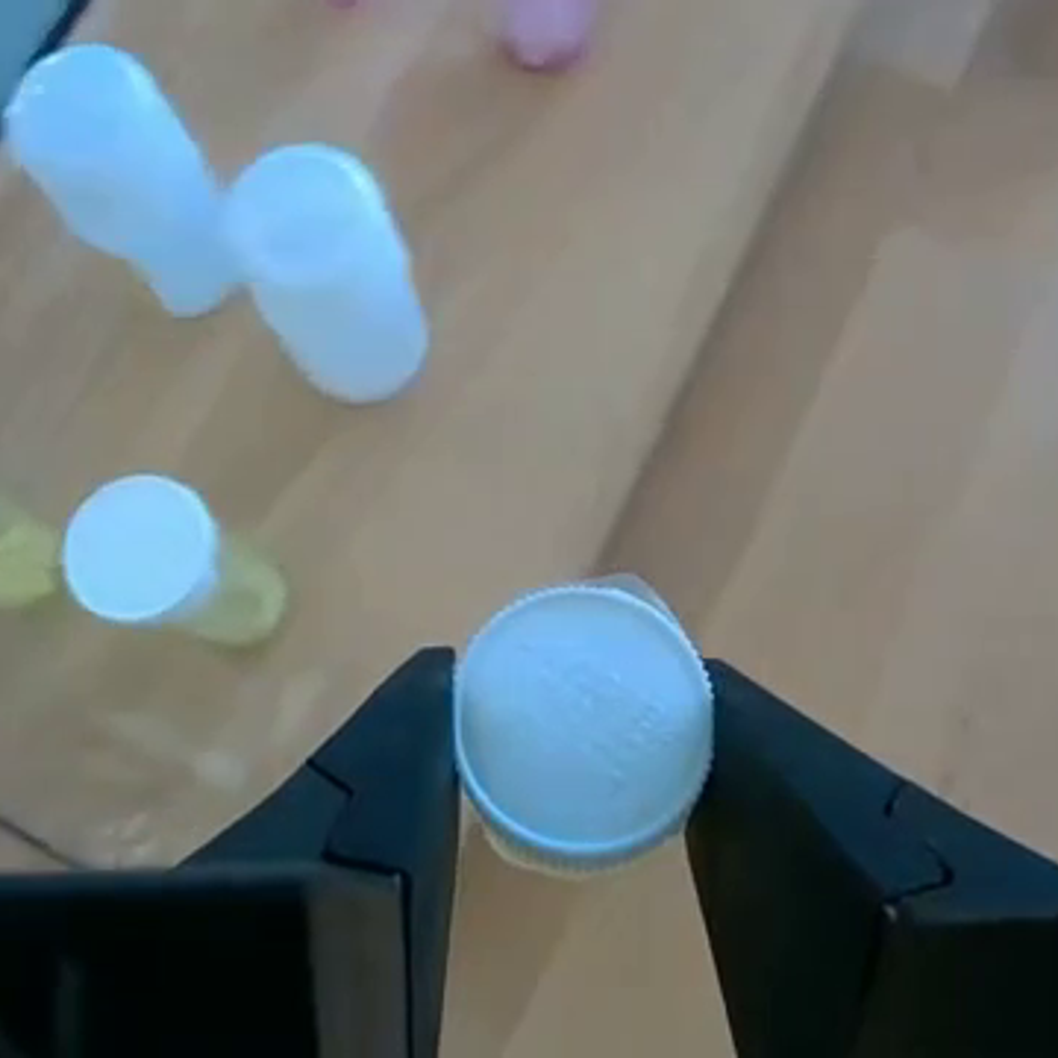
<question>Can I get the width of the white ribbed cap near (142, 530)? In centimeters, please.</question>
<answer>Around 2.7 centimeters across.</answer>
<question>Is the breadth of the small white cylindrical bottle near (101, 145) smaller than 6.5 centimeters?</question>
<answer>yes</answer>
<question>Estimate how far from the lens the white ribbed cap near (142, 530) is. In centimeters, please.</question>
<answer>I'd say 17.0 centimeters.</answer>
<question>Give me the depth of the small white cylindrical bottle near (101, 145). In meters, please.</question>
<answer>The depth is 0.189 meters.</answer>
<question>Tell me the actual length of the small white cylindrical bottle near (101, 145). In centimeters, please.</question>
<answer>Looks like 6.6 centimeters.</answer>
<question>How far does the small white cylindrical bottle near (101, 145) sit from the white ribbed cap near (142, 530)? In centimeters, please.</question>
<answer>It comes to 8.1 centimeters.</answer>
